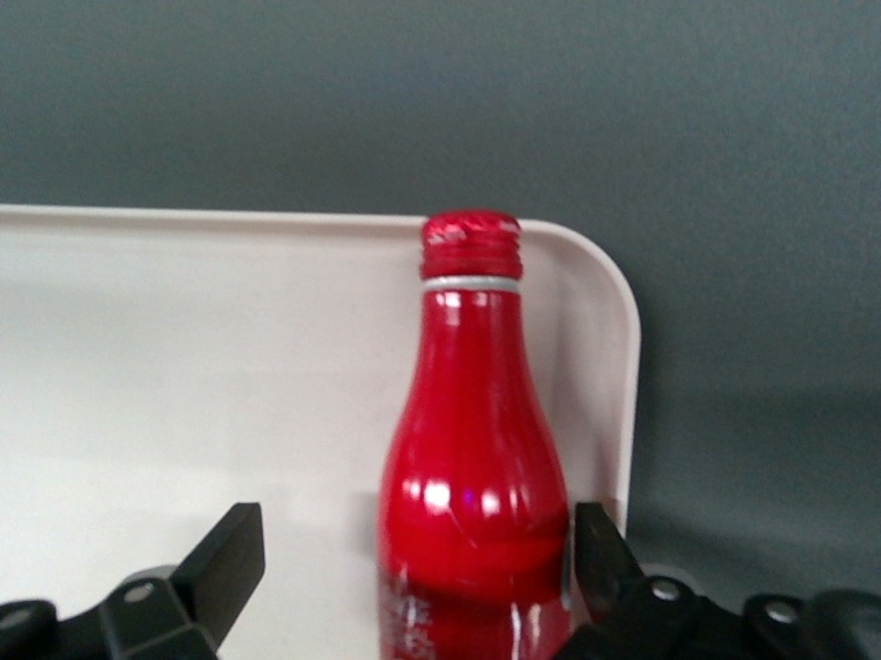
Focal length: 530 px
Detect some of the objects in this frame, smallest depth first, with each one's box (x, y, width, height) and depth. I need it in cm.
red bottle: [377, 210, 193, 450], 12.8 cm
white plastic tray: [0, 206, 639, 454], 20.2 cm

